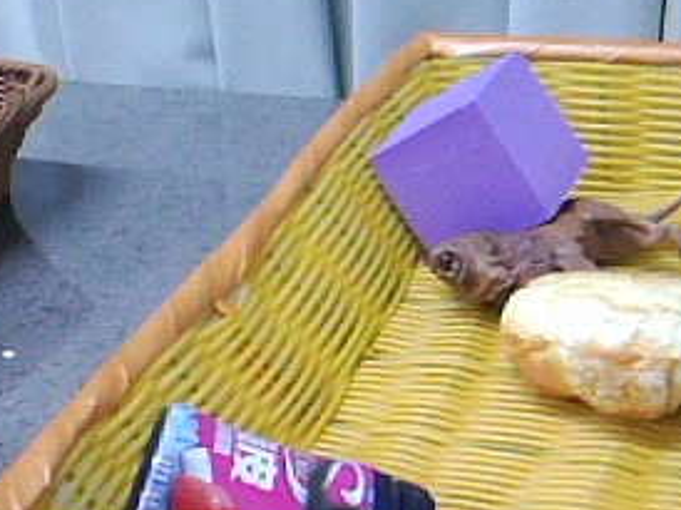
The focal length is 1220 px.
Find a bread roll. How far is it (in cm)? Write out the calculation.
Pixel: (637, 342)
Edges: (644, 272), (644, 416)
Apparent size = 416 - 272 = 144 px
True size ≈ 4.9 cm
Depth = focal length · true size / apparent size = 1220 · 4.9 / 144 = 41.5 cm
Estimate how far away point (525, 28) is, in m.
0.717
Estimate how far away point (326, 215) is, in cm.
50.1
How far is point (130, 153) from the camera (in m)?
0.718
